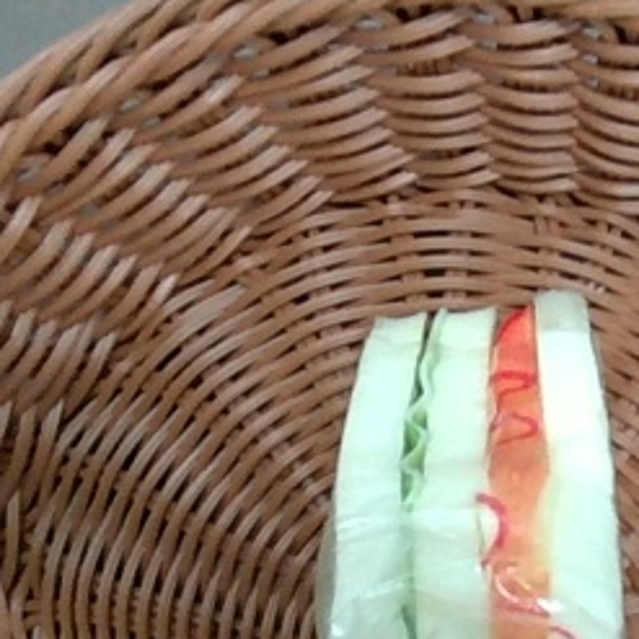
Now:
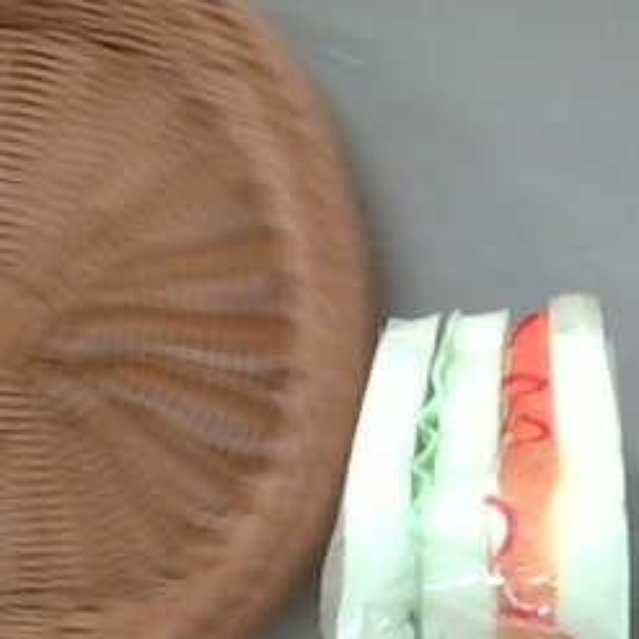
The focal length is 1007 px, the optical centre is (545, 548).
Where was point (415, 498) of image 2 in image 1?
moved
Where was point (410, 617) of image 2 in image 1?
moved
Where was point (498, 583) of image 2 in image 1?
moved
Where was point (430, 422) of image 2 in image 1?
moved
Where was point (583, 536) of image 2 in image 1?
moved
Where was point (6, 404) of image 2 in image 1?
out of view
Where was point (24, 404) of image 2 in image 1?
out of view
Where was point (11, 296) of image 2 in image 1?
hidden
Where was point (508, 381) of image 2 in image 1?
moved
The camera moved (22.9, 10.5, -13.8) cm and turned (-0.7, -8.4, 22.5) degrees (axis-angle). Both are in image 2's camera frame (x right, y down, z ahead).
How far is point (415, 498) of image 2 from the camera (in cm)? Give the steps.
Same point in image 1: it moved, so can't triangulate
Depth by eye ≈ 16.3 cm
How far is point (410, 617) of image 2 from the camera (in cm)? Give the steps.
Same point in image 1: it moved, so can't triangulate
Depth by eye ≈ 15.4 cm
